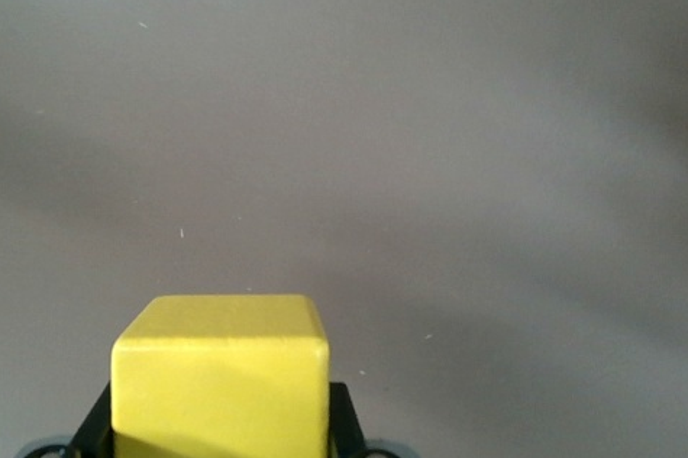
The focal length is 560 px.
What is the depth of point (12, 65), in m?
0.38
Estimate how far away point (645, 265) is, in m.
0.37
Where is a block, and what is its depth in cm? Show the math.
Pixel: (217, 376)
Endpoints: (112, 420), (328, 420)
Size in the image = 328 − 112 = 216 px
Physical size ≈ 5.0 cm
Depth = focal length × physical size ÷ size in the image = 560 × 5.0 ÷ 216 = 13.0 cm
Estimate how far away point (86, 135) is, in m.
0.39
